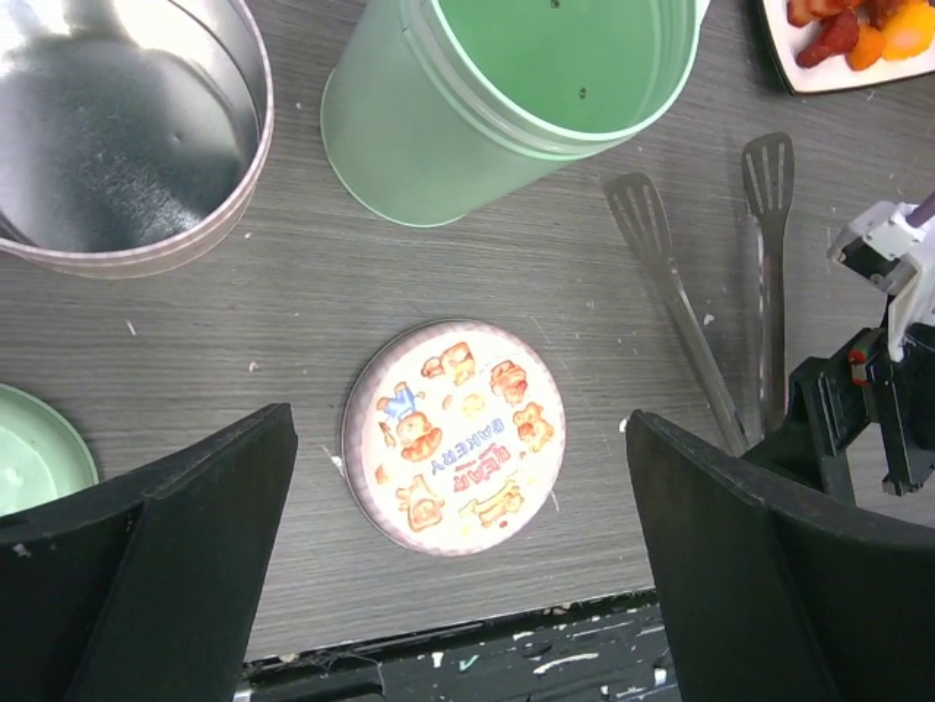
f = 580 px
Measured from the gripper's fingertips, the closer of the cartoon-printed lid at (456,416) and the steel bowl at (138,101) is the cartoon-printed lid.
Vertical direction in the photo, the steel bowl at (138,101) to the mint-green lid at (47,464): down.
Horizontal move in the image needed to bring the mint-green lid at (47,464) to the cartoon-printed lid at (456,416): right.
